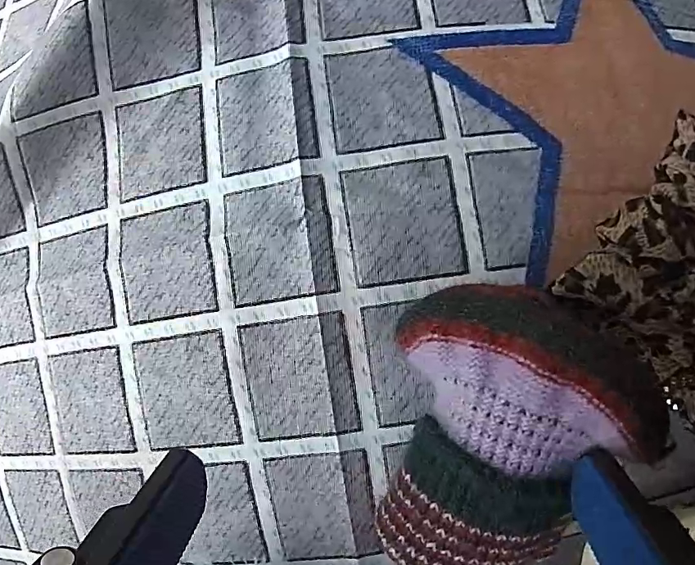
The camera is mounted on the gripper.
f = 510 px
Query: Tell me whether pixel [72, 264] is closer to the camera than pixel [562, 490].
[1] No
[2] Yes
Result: 1
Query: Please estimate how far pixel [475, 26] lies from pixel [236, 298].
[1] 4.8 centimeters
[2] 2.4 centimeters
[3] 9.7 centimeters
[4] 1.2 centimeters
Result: 3
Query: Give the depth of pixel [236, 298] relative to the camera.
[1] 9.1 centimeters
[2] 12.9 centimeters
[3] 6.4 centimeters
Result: 2
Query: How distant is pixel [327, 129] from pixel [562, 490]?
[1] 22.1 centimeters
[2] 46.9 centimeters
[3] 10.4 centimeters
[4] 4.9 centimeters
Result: 3
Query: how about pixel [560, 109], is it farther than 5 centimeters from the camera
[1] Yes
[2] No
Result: 1
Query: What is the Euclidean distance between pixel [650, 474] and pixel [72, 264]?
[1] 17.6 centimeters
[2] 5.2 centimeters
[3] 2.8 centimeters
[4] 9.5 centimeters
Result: 1
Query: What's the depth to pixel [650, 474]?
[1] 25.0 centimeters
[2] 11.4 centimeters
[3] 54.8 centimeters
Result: 2
